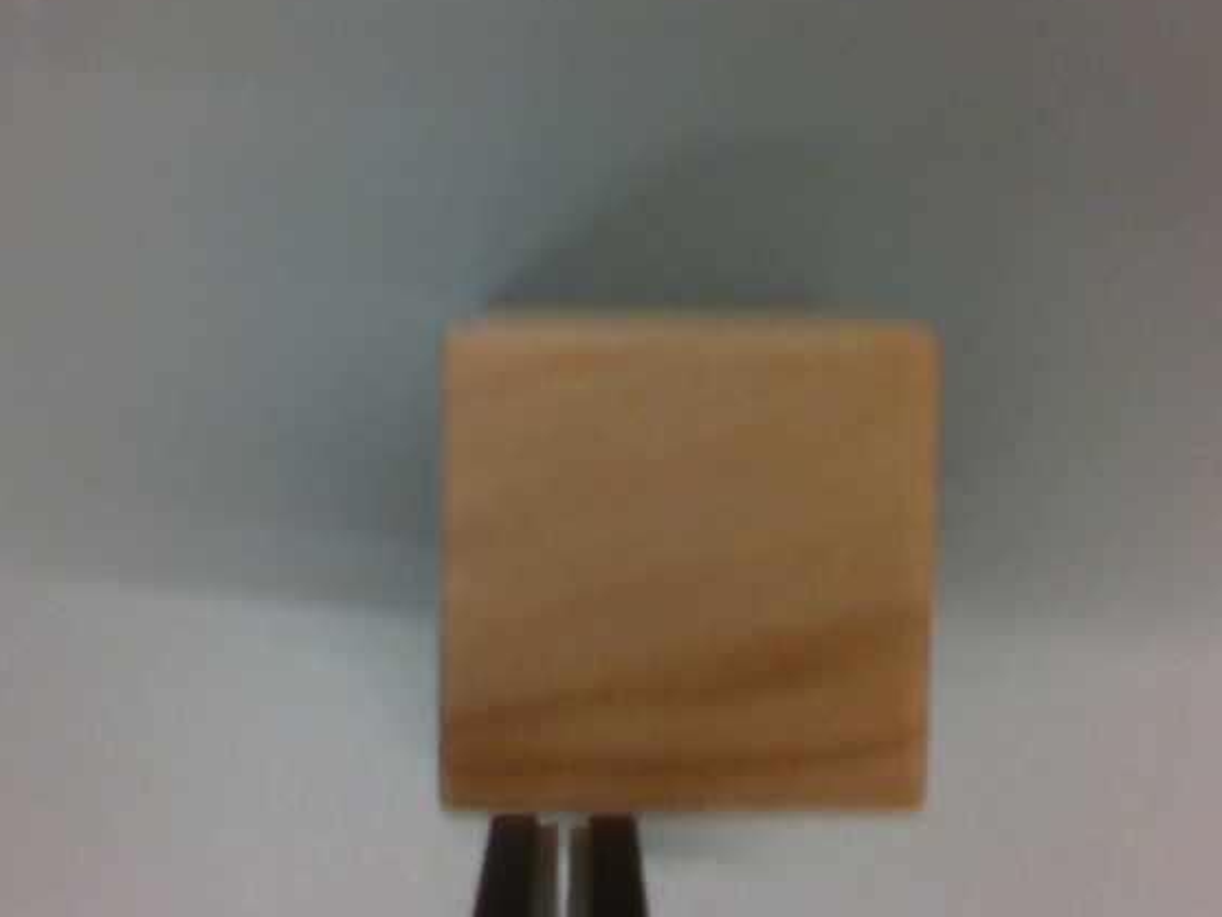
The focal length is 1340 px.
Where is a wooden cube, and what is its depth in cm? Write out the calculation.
Position in the image: (686, 498)
Edge pixels: (444, 558), (930, 564)
Span in pixels = sqrt((930 - 444)**2 + (564 - 558)**2) = 486 px
Actual span ~ 4.1 cm
Depth = focal length * actual span / span in pixels = 1340 * 4.1 / 486 = 11.3 cm
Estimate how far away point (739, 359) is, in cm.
11.1
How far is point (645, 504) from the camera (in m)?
0.113
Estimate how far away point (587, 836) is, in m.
0.142
